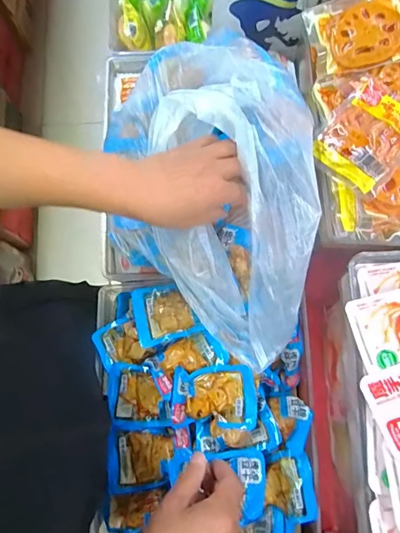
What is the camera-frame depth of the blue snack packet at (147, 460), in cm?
46.3
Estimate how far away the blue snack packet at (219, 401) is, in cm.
45.7
